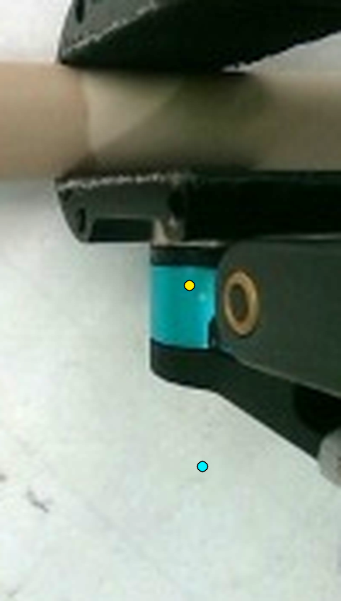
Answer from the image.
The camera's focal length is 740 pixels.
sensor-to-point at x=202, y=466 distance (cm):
11
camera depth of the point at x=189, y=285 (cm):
8
